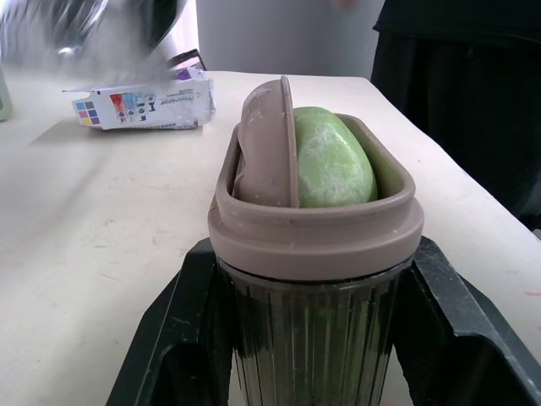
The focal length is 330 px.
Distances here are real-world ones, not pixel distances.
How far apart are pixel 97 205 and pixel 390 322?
0.667ft

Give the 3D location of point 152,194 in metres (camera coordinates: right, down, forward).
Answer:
(-0.083, -0.005, 0.226)

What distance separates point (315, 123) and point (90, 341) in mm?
128

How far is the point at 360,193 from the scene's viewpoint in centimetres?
6.4

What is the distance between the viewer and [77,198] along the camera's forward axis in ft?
0.731

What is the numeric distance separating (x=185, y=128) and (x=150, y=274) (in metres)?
0.198

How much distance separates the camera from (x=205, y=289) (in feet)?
0.206

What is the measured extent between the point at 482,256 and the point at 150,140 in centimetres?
27.4

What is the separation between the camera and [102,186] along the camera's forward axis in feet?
0.772

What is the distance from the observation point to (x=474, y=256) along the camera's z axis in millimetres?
178

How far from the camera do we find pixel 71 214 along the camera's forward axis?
0.683 feet

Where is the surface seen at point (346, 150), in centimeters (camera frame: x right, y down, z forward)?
(1.5, -1.1, 6.6)

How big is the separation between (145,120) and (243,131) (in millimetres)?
279

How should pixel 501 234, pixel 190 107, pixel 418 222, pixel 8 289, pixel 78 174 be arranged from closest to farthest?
pixel 418 222
pixel 8 289
pixel 501 234
pixel 78 174
pixel 190 107

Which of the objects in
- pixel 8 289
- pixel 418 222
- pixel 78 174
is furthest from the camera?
pixel 78 174

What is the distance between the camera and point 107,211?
209 millimetres

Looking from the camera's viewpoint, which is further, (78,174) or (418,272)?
(78,174)

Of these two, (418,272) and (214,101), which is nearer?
(418,272)

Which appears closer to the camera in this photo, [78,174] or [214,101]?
[78,174]

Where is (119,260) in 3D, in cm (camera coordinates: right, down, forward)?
(-8.1, 3.0, 17.3)

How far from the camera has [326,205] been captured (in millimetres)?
62

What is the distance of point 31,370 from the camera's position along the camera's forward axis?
0.405 ft

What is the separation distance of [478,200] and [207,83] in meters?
0.237
